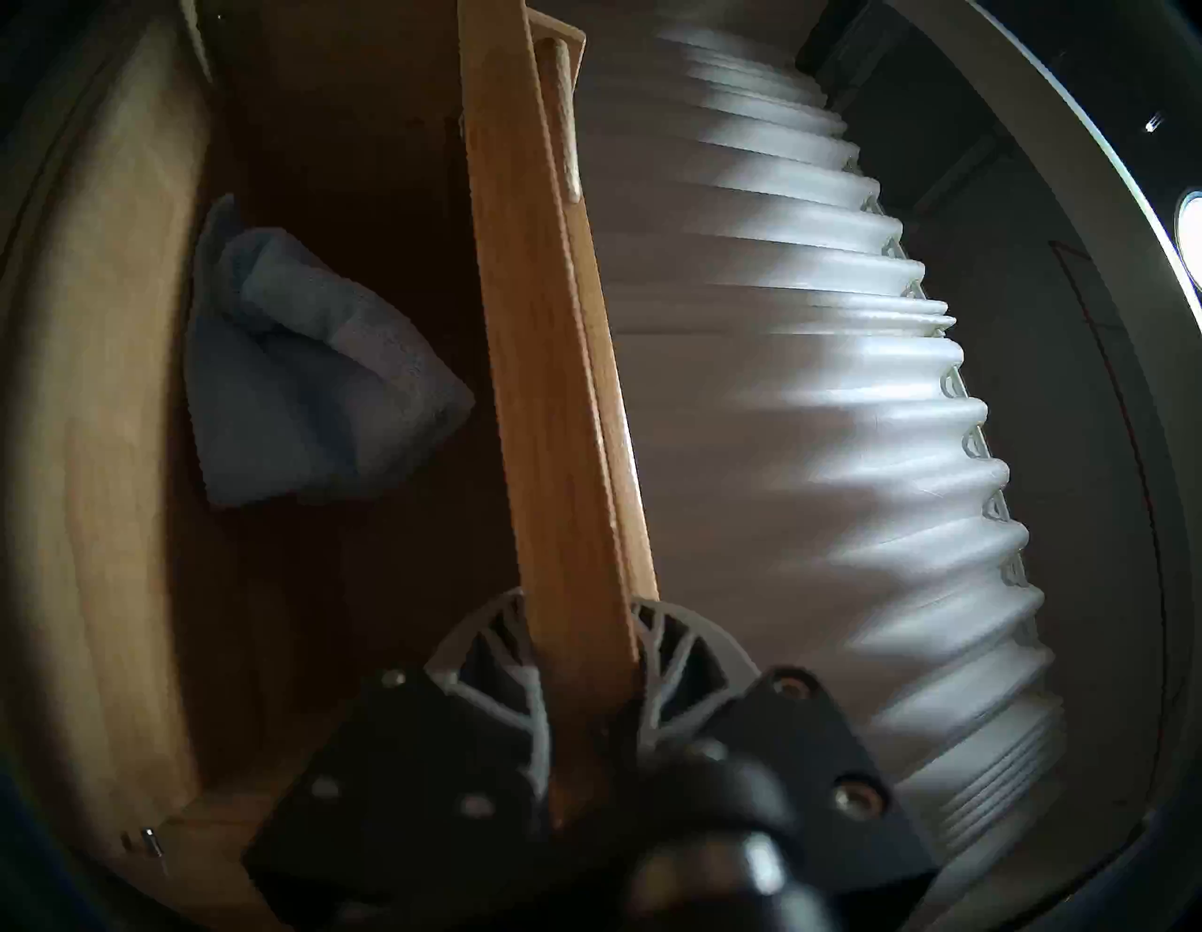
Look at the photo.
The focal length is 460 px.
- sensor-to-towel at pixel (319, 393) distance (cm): 23.1
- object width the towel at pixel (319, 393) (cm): 13.6
